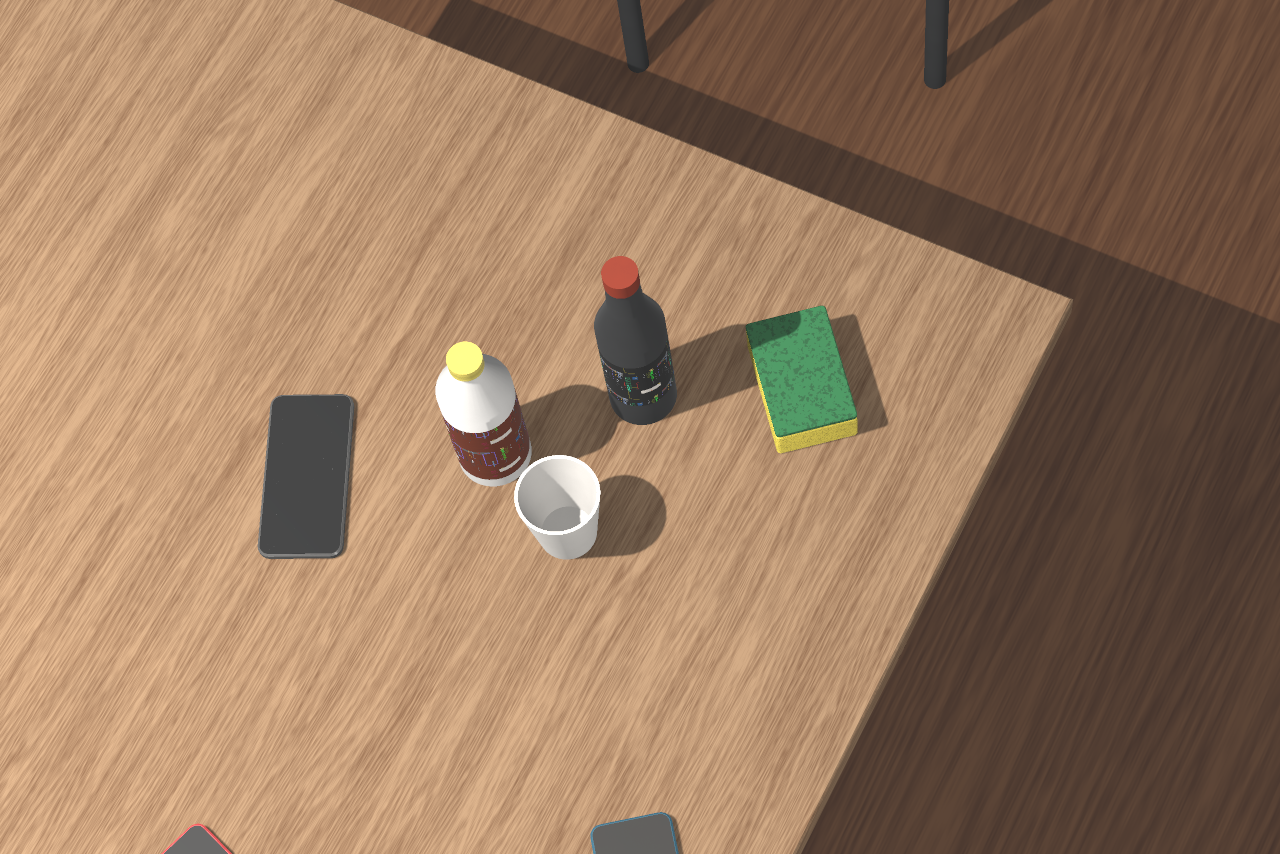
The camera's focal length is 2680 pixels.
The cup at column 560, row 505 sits 2.31 metres from the camera.
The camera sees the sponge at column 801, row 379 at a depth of 2.31 metres.
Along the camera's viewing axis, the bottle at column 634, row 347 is 2.22 metres out.
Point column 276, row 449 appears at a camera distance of 2.36 metres.
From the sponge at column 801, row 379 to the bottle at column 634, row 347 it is 0.17 metres.
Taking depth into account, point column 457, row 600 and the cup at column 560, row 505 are 0.12 metres apart.
